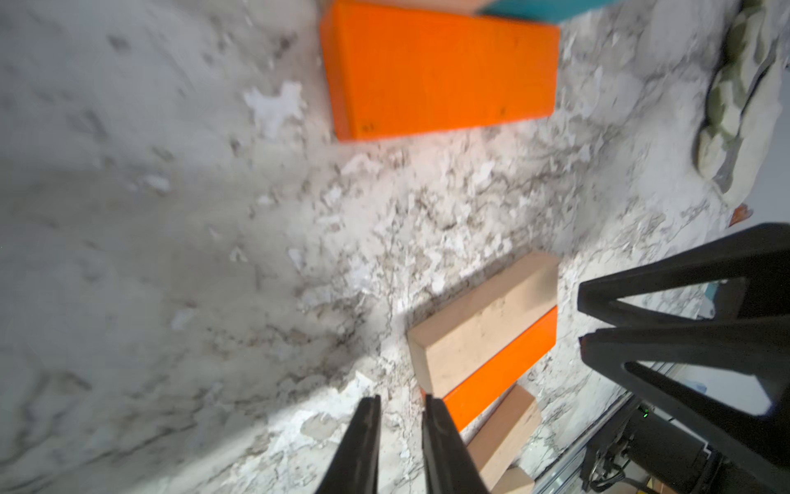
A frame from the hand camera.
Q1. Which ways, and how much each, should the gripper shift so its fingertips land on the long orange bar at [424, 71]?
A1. right 0.007 m, up 0.095 m, forward 0.029 m

